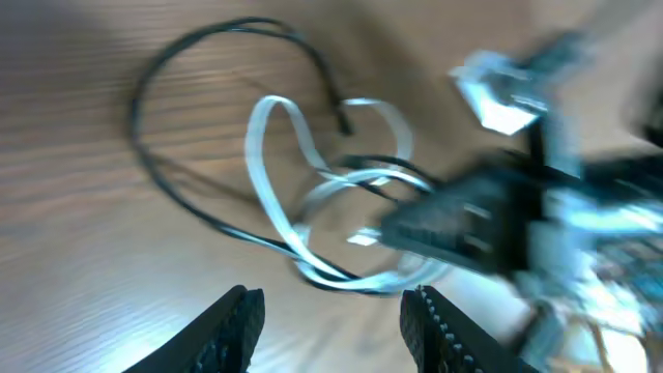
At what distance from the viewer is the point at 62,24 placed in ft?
0.803

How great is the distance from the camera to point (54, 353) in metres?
0.218

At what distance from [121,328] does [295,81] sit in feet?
0.877

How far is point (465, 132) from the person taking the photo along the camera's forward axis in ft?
1.705

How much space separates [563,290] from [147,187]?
0.923 feet

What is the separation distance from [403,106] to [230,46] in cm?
23.1

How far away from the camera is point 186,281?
0.269 meters

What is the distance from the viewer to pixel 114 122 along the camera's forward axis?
255 mm

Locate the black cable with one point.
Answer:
(171, 192)

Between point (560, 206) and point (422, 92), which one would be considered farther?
point (422, 92)

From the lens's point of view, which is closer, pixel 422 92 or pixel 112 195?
pixel 112 195

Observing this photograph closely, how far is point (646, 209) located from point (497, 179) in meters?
0.075

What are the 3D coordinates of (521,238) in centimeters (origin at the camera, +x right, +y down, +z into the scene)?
(10.1, 2.8, 18.0)

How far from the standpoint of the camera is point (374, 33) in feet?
1.421

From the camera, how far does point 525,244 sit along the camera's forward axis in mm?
178

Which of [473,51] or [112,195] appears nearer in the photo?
[112,195]

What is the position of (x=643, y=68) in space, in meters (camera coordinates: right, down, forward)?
(0.595, -0.227, 0.641)

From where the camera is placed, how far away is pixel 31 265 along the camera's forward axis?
0.714ft
